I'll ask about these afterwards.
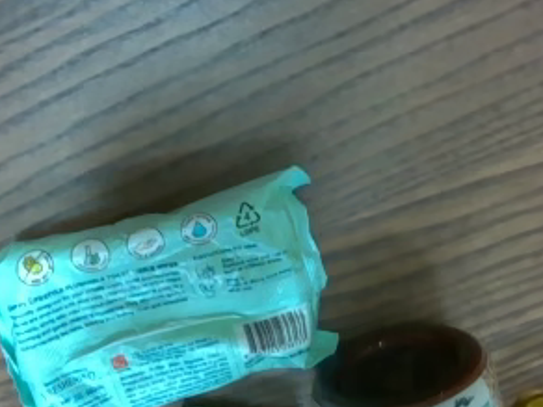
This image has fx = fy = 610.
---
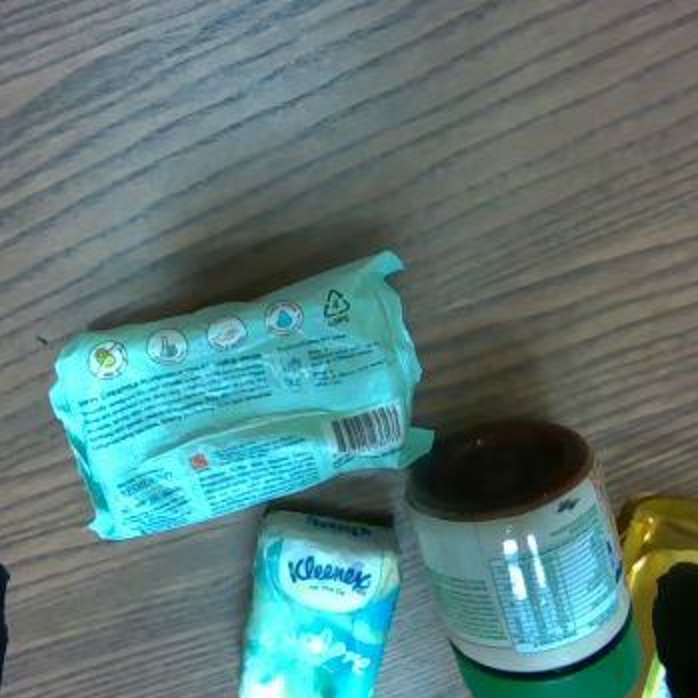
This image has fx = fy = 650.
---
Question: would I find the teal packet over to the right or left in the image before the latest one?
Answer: Left

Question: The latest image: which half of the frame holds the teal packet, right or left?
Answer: Left

